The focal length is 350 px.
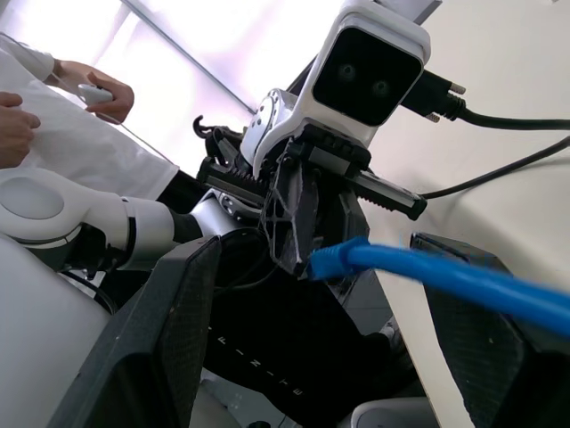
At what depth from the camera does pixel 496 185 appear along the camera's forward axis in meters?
0.277

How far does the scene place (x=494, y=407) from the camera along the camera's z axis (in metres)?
0.065

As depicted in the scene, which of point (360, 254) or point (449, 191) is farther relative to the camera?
point (449, 191)

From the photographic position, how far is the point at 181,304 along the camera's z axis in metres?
0.067

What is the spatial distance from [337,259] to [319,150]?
0.092m

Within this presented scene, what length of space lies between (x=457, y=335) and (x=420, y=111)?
0.137 meters

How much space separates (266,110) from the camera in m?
0.250

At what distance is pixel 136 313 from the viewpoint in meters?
0.064

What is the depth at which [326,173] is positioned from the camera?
0.553ft

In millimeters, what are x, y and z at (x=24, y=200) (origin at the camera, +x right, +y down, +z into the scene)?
(-196, -11, 267)

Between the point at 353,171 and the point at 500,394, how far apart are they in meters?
0.116

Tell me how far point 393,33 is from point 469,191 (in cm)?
19.7

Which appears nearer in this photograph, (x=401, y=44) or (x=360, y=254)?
(x=360, y=254)

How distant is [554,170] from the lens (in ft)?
0.809

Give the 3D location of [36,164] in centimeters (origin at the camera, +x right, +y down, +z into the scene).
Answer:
(-53.7, -11.0, 76.7)

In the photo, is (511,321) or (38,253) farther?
(38,253)

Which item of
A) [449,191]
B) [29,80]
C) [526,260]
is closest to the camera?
[526,260]

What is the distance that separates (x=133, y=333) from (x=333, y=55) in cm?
13.7

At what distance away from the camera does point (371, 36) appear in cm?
14.2

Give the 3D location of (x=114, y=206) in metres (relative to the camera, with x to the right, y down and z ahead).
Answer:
(-0.146, -0.007, 0.310)

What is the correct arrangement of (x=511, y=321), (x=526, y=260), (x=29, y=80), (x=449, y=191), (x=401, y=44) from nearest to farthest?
(x=511, y=321), (x=401, y=44), (x=526, y=260), (x=449, y=191), (x=29, y=80)

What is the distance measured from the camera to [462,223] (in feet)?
0.928
